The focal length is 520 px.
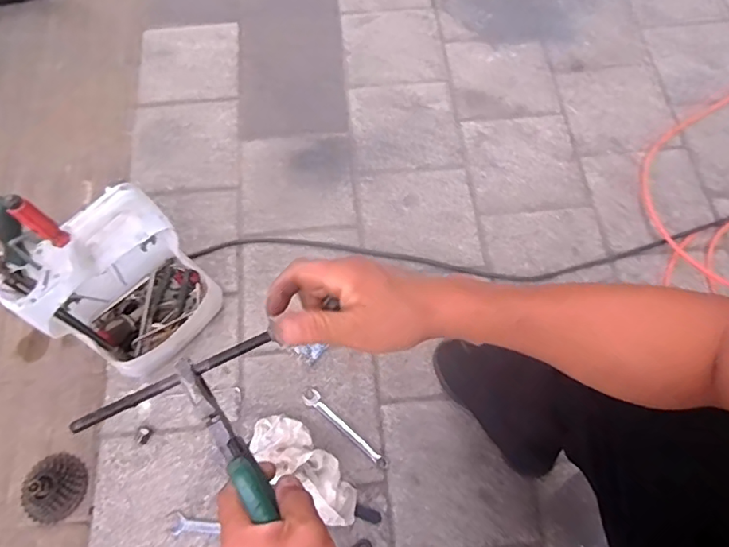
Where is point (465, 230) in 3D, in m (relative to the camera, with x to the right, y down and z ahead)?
(0.214, -0.092, 1.095)

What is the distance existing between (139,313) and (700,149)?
1243 millimetres

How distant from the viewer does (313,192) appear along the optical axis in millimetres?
1131

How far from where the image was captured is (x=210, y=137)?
1188 mm

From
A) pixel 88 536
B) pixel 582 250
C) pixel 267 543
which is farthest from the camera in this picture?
pixel 582 250

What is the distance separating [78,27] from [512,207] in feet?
3.801

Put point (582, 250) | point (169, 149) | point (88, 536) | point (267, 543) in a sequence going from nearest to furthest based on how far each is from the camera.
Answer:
point (267, 543), point (88, 536), point (582, 250), point (169, 149)

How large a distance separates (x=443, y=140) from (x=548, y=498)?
0.758m

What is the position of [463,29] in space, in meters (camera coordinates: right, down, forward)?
(0.254, -0.627, 1.330)

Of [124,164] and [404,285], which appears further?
[124,164]

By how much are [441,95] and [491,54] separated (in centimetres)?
18.2

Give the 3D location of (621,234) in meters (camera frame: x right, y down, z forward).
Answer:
(0.538, -0.082, 1.085)

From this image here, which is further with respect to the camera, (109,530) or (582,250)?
(582,250)

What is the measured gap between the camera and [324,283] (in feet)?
1.392

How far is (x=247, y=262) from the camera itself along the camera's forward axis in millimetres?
1065

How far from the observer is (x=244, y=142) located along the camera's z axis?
1.176 m

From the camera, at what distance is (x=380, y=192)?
3.721 ft

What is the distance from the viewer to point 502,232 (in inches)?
42.96

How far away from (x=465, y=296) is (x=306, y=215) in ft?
2.393

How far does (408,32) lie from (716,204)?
818 millimetres

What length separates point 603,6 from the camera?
1.345m

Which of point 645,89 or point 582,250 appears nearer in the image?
point 582,250

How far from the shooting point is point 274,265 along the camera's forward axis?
3.483 ft
